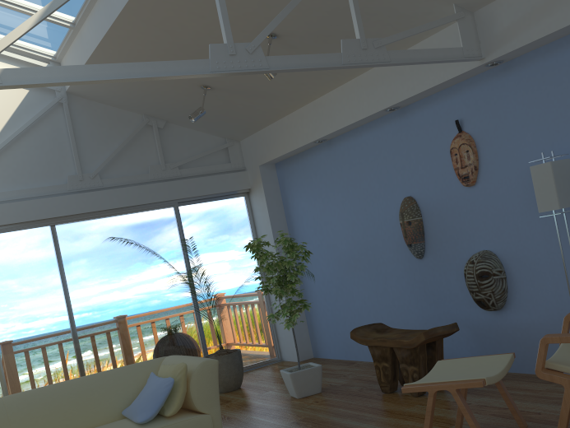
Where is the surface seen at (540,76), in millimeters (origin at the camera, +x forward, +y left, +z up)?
(4732, -1671, 895)

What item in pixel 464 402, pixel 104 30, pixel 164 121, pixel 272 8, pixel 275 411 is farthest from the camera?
pixel 164 121

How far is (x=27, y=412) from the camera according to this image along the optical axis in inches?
186

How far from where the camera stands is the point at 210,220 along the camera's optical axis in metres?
8.18

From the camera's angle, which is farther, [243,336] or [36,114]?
[243,336]

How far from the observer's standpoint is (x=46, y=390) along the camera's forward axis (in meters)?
4.90

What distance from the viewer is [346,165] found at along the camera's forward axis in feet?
22.6

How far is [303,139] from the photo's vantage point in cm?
715

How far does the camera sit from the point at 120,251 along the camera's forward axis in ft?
25.0

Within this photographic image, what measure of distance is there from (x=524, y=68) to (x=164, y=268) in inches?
174

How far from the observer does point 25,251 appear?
23.7 feet

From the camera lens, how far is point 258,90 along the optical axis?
680cm

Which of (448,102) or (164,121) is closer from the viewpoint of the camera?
(448,102)

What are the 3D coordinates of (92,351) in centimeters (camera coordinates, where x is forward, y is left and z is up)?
(737, 193, -138)

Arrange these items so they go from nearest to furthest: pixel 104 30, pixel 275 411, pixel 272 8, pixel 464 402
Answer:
1. pixel 464 402
2. pixel 272 8
3. pixel 275 411
4. pixel 104 30

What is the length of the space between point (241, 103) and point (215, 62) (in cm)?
322

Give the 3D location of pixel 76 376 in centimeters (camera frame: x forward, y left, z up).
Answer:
(726, 206, -161)

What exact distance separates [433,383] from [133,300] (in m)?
4.60

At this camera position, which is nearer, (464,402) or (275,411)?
(464,402)

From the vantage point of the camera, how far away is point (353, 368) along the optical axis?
6.90 metres

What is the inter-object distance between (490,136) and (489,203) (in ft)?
1.62

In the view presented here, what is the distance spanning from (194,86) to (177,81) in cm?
16

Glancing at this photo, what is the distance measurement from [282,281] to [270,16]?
6.90 feet
